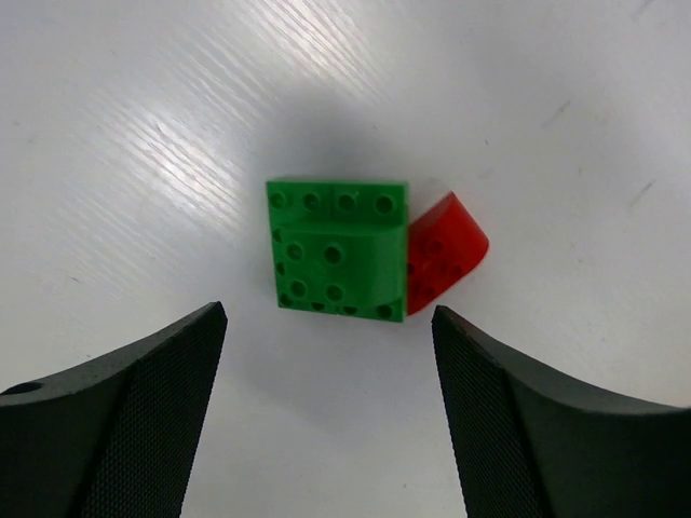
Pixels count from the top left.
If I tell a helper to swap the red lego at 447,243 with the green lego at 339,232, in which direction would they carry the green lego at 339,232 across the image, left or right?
right
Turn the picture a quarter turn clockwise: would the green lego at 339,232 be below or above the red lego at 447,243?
above
